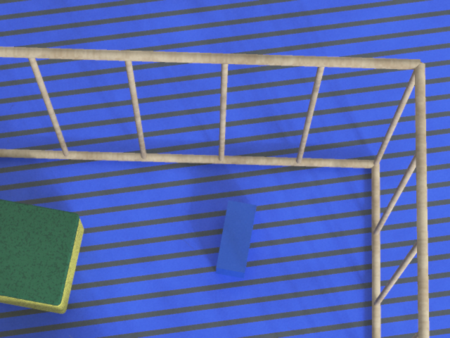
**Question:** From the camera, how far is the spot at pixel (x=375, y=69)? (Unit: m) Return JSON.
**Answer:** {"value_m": 0.865}

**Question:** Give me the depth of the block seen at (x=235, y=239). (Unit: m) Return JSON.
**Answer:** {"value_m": 0.814}

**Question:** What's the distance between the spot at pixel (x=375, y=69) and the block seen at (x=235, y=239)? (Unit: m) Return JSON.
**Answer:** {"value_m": 0.153}

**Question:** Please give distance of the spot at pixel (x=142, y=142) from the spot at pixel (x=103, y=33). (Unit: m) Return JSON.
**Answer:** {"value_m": 0.102}

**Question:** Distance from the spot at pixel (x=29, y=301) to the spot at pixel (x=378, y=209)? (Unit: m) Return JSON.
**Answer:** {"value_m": 0.228}

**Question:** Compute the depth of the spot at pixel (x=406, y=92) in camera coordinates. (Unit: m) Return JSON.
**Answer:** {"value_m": 0.705}

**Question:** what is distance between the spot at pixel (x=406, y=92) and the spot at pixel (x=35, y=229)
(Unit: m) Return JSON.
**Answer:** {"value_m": 0.245}

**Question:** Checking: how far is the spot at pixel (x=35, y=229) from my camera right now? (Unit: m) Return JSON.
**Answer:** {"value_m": 0.796}

